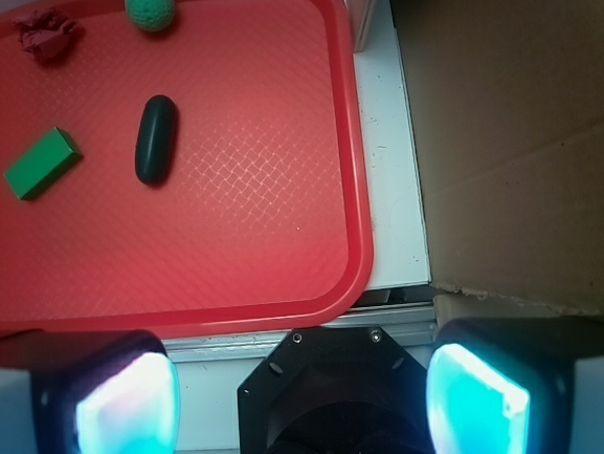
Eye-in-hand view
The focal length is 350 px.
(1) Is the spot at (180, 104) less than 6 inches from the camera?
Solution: No.
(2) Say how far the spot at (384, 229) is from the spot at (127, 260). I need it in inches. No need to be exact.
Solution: Straight line: 9 inches.
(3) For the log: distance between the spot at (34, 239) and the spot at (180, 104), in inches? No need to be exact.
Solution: Roughly 7 inches in a straight line.
